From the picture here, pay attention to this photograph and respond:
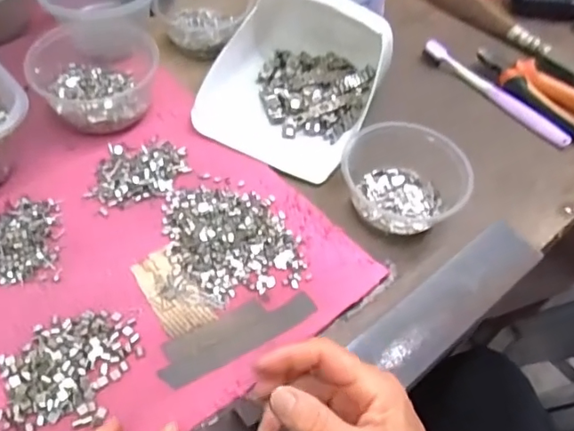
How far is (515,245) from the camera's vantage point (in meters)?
0.474

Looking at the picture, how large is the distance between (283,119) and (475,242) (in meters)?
0.210

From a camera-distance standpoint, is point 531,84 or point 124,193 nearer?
point 124,193

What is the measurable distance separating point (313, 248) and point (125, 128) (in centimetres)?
21.4

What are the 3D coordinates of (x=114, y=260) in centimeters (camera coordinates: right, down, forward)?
(-13.8, 3.6, 42.8)

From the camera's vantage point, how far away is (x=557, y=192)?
0.520 m

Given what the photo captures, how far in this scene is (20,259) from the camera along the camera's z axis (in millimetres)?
411

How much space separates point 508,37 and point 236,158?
1.221ft

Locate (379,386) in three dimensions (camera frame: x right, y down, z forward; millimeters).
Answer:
(53, 98, 314)

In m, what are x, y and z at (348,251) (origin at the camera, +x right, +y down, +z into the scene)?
(0.050, 0.030, 0.448)

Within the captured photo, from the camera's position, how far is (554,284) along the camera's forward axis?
1.266 m

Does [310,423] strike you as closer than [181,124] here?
Yes

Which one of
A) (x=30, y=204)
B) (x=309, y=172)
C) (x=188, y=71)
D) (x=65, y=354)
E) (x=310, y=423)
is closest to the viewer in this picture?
(x=310, y=423)

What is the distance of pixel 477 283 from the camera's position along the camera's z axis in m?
0.450

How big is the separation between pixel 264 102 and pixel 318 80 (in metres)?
0.060

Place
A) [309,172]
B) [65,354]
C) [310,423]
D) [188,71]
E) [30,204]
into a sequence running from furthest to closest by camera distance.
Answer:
[188,71] → [309,172] → [30,204] → [65,354] → [310,423]

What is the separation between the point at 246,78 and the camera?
1.847 ft

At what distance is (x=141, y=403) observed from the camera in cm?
36.5

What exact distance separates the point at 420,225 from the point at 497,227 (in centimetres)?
7.4

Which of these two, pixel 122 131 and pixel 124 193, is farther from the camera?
pixel 122 131

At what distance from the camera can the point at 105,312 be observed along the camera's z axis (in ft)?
1.308

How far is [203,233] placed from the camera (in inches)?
17.23

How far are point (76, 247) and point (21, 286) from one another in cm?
5.0
